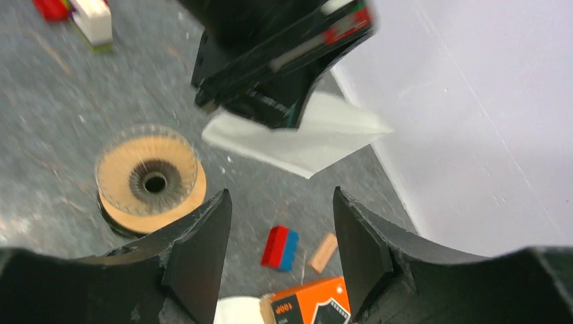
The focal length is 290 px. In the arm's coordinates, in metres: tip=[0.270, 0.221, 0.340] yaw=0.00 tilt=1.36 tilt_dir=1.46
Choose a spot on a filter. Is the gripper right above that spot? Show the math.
Filter: pixel (150, 173)
Spot straight below the gripper: (177, 264)
Error right in the picture: about -0.060 m
Error up in the picture: about 0.094 m
Picture right, in the arm's axes = (cos(yaw), sin(yaw)) = (cos(0.00), sin(0.00)) = (1.000, 0.000)
Picture up, in the arm's axes = (-sin(yaw), cos(yaw)) = (0.000, 1.000)
Move = error right * picture right + error up * picture up = -0.060 * (1.000, 0.000) + 0.094 * (0.000, 1.000) = (-0.060, 0.094) m
Goal = tip + move = (0.270, 0.221) + (-0.060, 0.094) = (0.210, 0.315) m
Distance to move = sqrt((-0.060)^2 + 0.094^2) = 0.112 m
Lined up (within 0.02 m)? 0.112 >= 0.02, so no
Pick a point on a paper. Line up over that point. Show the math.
Paper: pixel (299, 150)
Spot straight below the gripper: (177, 264)
Error right in the picture: about 0.040 m
Error up in the picture: about 0.059 m
Picture right, in the arm's axes = (cos(yaw), sin(yaw)) = (cos(0.00), sin(0.00)) = (1.000, 0.000)
Picture up, in the arm's axes = (-sin(yaw), cos(yaw)) = (0.000, 1.000)
Move = error right * picture right + error up * picture up = 0.040 * (1.000, 0.000) + 0.059 * (0.000, 1.000) = (0.040, 0.059) m
Goal = tip + move = (0.270, 0.221) + (0.040, 0.059) = (0.310, 0.280) m
Distance to move = sqrt(0.040^2 + 0.059^2) = 0.071 m
Lined up before the move (within 0.02 m)? 0.071 >= 0.02, so no
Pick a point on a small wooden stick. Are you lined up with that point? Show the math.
Small wooden stick: pixel (327, 248)
Spot straight below the gripper: (177, 264)
Error right in the picture: about 0.249 m
Error up in the picture: about 0.038 m
Picture right, in the arm's axes = (cos(yaw), sin(yaw)) = (cos(0.00), sin(0.00)) = (1.000, 0.000)
Picture up, in the arm's axes = (-sin(yaw), cos(yaw)) = (0.000, 1.000)
Move = error right * picture right + error up * picture up = 0.249 * (1.000, 0.000) + 0.038 * (0.000, 1.000) = (0.249, 0.038) m
Goal = tip + move = (0.270, 0.221) + (0.249, 0.038) = (0.519, 0.259) m
Distance to move = sqrt(0.249^2 + 0.038^2) = 0.252 m
Lined up (within 0.02 m)? 0.252 >= 0.02, so no
